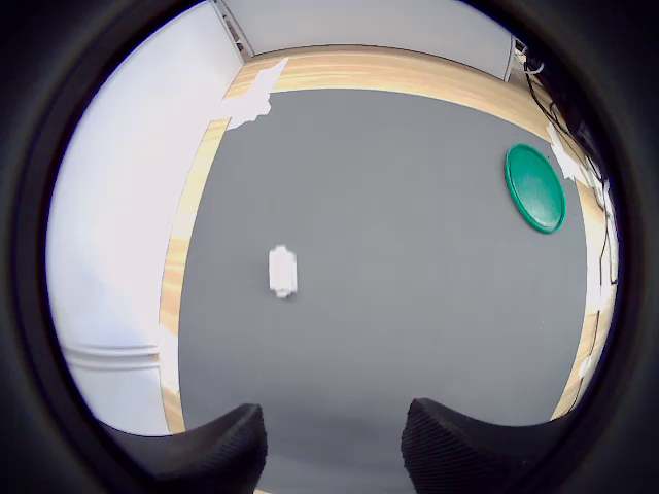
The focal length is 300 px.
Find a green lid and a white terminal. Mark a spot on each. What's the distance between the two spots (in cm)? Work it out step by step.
Green lid: at (534, 186), depth ~ 17.9 cm
White terminal: at (281, 272), depth ~ 17.9 cm
Difference in the image plane ~ 22.2 cm
Depth difference = 17.9 - 17.9 = 0.0 cm
Distance = sqrt(difference in the image plane**2 + depth difference**2) = sqrt(22.2**2 + 0.0**2) = 22.2 cm
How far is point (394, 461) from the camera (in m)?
0.154
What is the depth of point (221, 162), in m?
0.228
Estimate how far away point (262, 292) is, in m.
0.198
